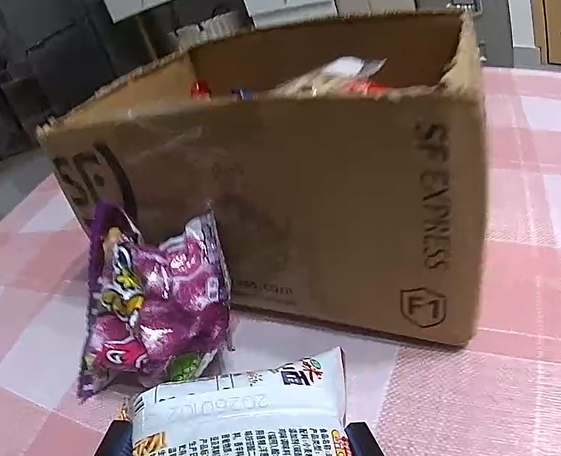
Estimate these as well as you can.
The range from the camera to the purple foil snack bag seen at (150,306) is 18 centimeters.
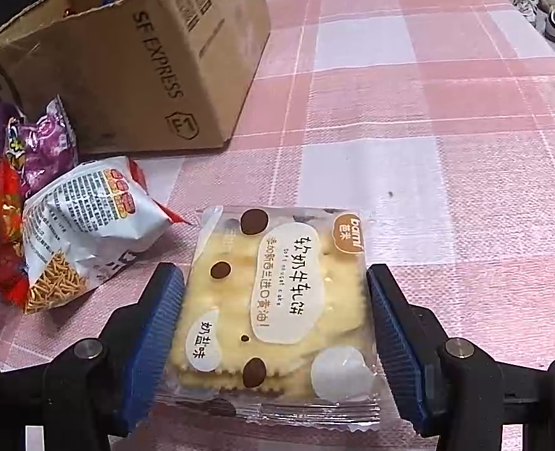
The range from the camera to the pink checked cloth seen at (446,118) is 23 centimeters.
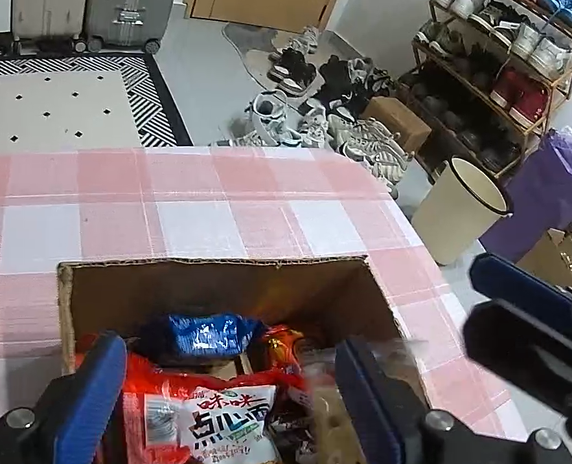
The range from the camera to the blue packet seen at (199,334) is 29 centimeters.
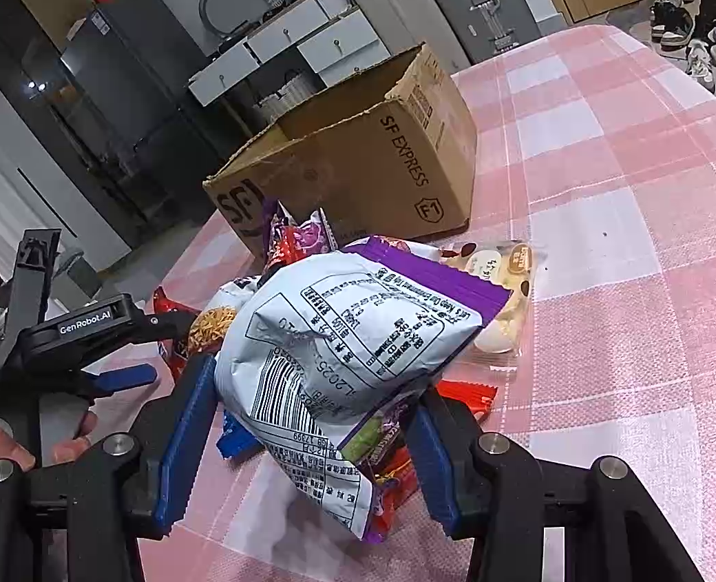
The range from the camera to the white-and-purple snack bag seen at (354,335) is 10 centimeters.
